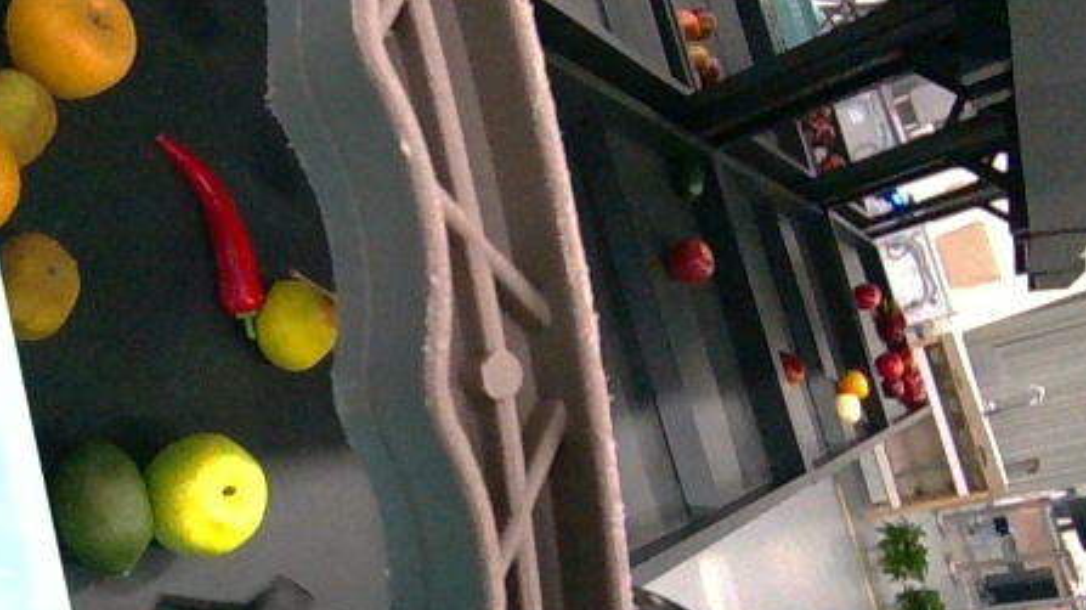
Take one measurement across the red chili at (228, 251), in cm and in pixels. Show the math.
Physical size ≈ 13.9 cm
Endpoints: (186, 143), (255, 317)
Size in pixels = √((255 - 186)² + (317 - 143)²) = 187 px
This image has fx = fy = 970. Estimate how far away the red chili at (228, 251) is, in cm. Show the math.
Depth = focal length × physical size / size in pixels = 970 × 13.9 / 187 = 72.1 cm
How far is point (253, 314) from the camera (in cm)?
72.6
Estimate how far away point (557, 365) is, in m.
0.072
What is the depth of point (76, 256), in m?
0.617
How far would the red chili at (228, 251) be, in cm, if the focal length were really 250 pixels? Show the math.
Depth = focal length × physical size / size in pixels = 250 × 13.9 / 187 = 18.6 cm
